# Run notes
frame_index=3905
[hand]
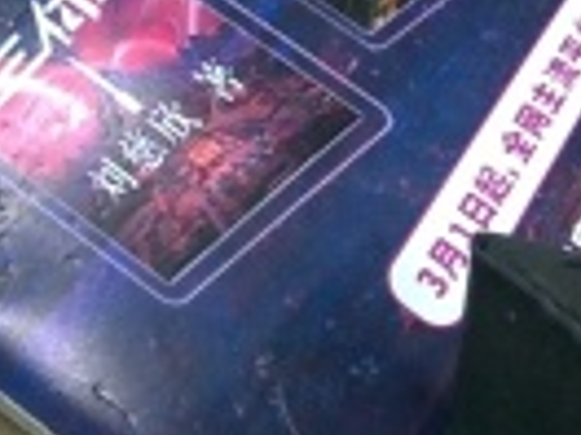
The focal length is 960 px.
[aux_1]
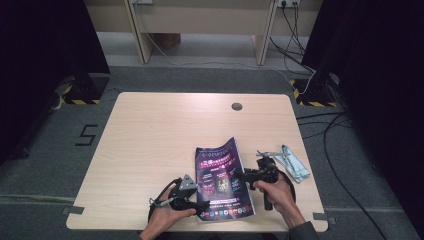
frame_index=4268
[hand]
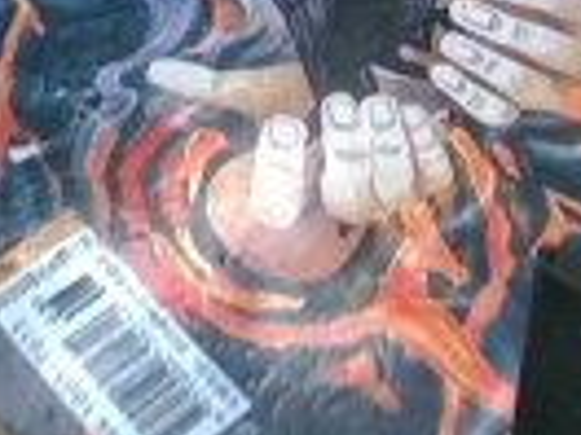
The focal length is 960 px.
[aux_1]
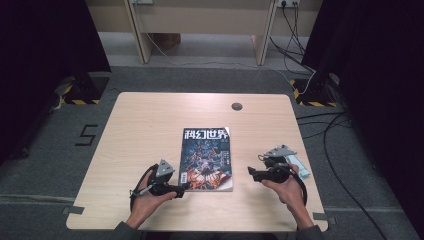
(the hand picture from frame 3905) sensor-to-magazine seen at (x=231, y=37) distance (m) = 0.114
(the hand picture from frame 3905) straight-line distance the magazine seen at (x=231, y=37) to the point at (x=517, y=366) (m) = 0.051
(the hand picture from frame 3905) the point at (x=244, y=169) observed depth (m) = 0.105
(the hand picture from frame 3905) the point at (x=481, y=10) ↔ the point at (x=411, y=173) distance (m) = 0.030
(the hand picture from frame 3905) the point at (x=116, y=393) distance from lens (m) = 0.091
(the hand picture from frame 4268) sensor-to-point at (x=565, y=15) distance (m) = 0.185
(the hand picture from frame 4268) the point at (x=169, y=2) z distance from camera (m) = 0.167
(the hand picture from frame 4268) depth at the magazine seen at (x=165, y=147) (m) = 0.150
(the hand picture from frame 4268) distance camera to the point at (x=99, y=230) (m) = 0.139
